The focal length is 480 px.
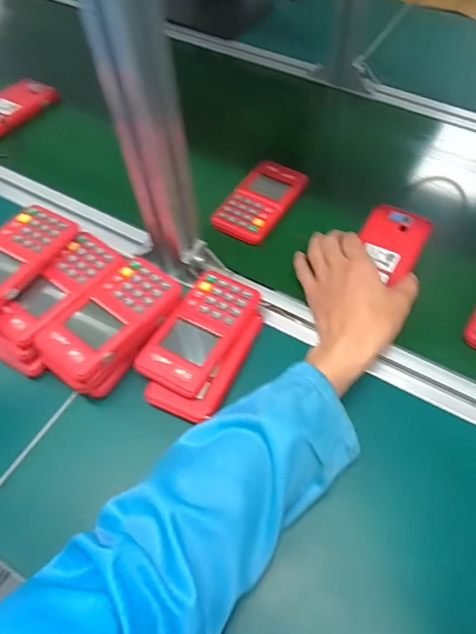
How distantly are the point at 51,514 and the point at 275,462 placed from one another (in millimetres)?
229

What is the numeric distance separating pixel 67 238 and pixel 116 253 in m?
0.05

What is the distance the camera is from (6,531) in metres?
0.44

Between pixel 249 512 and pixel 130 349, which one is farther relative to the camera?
pixel 130 349

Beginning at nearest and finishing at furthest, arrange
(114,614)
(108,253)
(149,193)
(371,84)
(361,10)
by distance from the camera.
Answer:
(114,614), (149,193), (108,253), (361,10), (371,84)

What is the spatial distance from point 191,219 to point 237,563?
0.30 m

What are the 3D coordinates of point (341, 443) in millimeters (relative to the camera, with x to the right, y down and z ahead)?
(87, 104, 400)

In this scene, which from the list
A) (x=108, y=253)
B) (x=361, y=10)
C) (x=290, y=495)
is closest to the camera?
(x=290, y=495)

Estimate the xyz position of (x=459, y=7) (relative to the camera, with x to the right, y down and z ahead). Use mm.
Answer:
(696, -974, 1411)

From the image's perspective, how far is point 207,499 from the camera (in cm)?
35.3

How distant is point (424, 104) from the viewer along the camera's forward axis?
70.7 cm

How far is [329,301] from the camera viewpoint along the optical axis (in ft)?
1.53

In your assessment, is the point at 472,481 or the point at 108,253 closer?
the point at 472,481

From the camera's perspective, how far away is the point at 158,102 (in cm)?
37.3

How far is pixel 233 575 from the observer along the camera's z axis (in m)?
0.35

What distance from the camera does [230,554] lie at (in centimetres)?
34.7

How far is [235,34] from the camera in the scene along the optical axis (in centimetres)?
90.2

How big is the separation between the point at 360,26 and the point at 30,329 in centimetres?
58.4

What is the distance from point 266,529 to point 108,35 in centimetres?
36.5

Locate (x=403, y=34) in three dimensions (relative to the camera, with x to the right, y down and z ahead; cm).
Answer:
(28.9, -49.5, 79.3)

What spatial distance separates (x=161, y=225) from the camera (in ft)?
1.53

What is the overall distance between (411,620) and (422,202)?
98.7 cm

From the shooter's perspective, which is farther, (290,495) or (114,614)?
(290,495)
